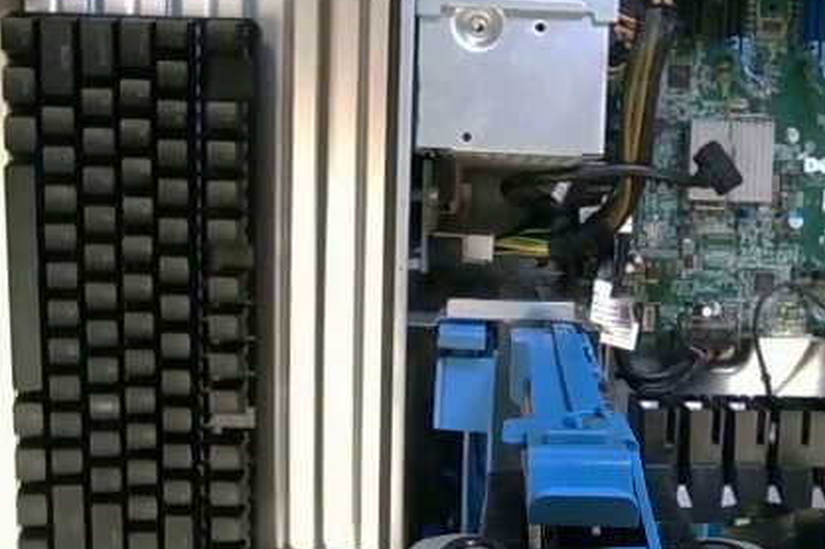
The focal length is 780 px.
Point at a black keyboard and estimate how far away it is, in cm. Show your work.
Location: (131, 232)
Opposite edges: (12, 358), (253, 358)
Span in the image = 253 - 12 = 241 px
Physical span ≈ 12.3 cm
Depth = focal length · physical span / span in the image = 780 · 12.3 / 241 = 39.8 cm
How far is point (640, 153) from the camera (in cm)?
32.6
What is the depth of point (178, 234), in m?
0.386
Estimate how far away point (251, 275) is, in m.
0.403
